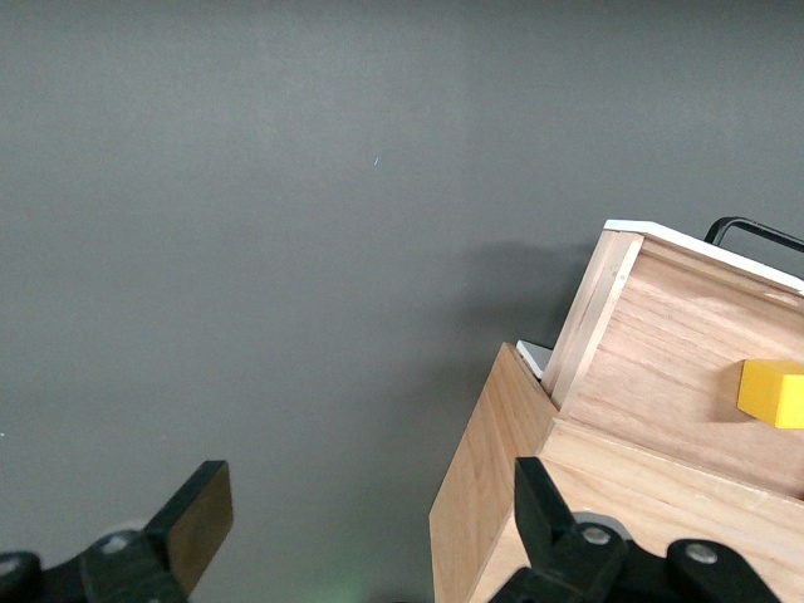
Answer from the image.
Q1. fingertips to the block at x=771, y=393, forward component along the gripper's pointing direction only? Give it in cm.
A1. 26.9 centimeters

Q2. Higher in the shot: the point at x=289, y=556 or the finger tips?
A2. The finger tips

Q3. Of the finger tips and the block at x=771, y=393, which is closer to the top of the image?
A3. The block at x=771, y=393

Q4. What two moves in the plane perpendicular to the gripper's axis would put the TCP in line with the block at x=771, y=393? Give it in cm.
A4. Right 34.0 centimeters, then down 4.0 centimeters

